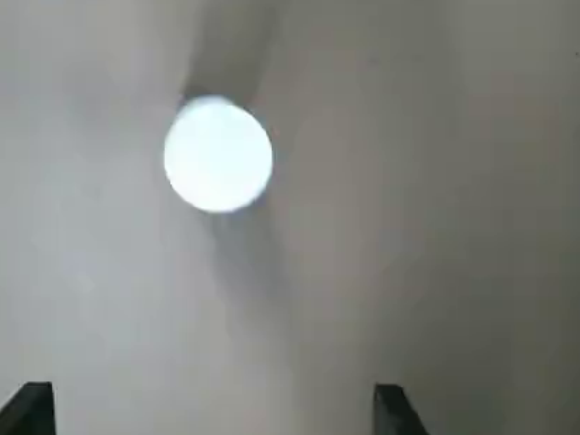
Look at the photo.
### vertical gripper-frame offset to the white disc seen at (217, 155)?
Up: 64 millimetres

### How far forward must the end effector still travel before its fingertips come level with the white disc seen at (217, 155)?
Approx. 155 millimetres

